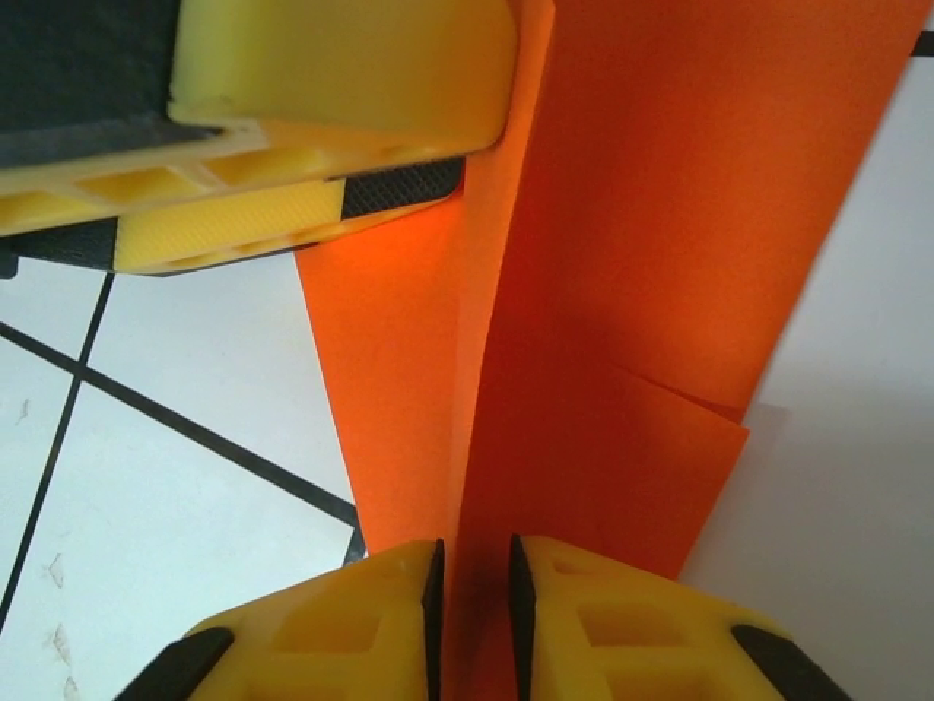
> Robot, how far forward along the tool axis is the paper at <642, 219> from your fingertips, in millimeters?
26 mm.
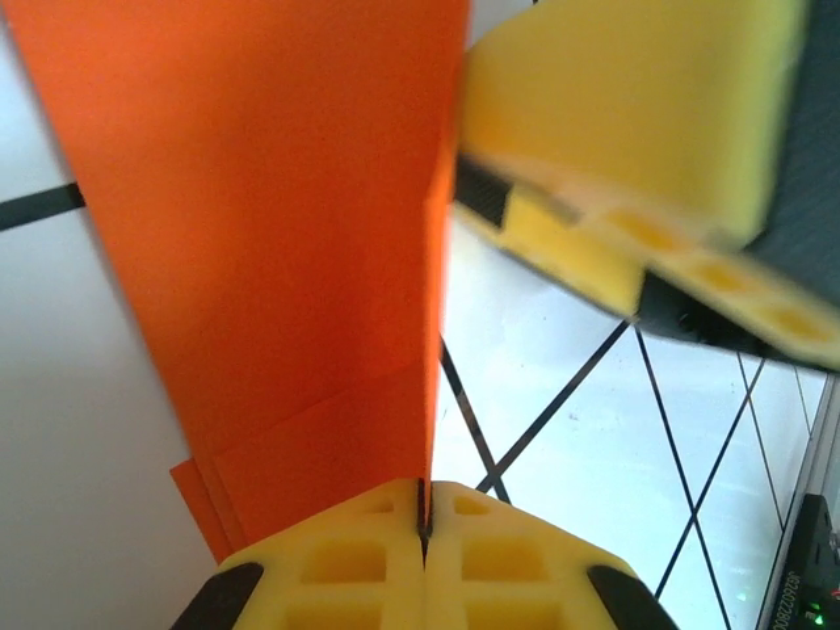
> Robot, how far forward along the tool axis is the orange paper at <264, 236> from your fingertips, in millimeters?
28 mm.
